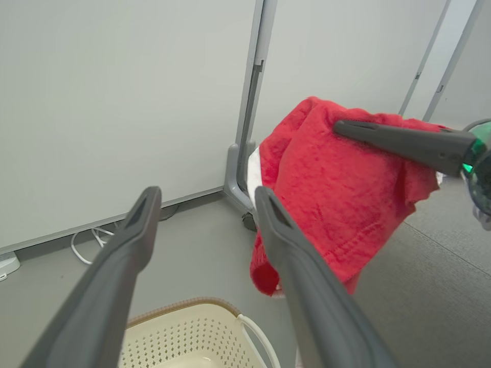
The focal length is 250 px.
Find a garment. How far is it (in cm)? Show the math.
Position in the image: (349, 188)
Opposite edges: (284, 118), (405, 217)
Span in pixels = sqrt((405 - 284)^2 + (217 - 118)^2) = 156 px
Physical span: about 11.2 cm
Depth = focal length * physical span / span in pixels = 250 * 11.2 / 156 = 17.9 cm
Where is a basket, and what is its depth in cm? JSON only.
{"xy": [187, 335], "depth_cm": 46.5}
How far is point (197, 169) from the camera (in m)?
0.802
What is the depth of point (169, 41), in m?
0.571
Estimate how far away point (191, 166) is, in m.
0.784
